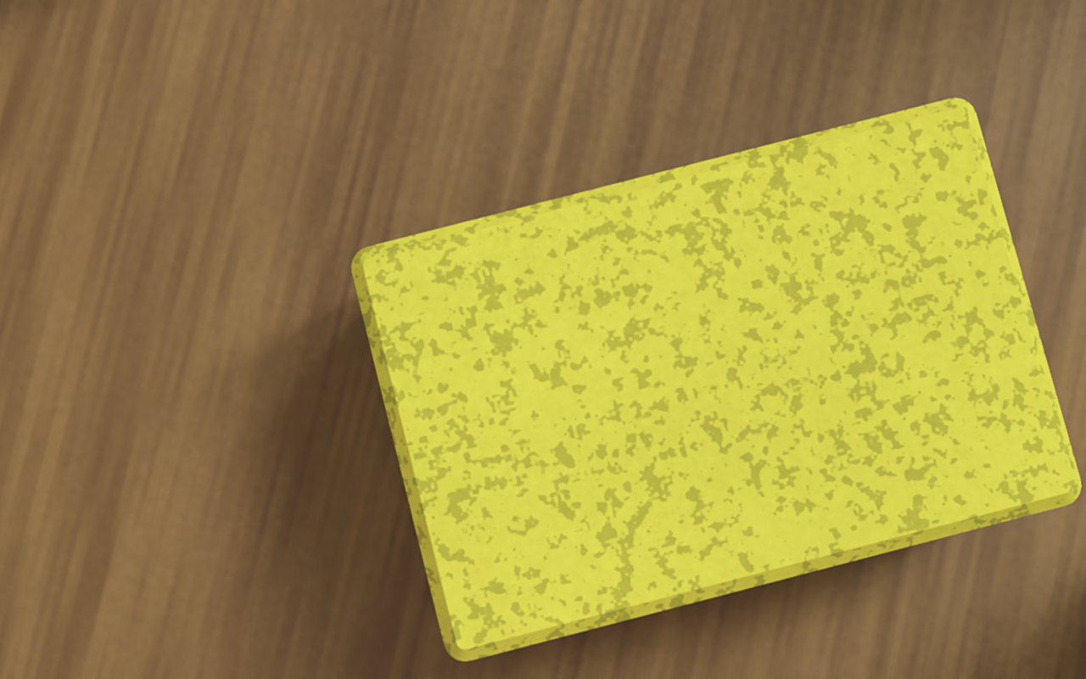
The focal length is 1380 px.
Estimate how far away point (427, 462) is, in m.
0.20
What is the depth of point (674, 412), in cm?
20.1
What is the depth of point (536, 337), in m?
0.20
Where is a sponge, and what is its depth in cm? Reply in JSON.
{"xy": [713, 378], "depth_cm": 20.1}
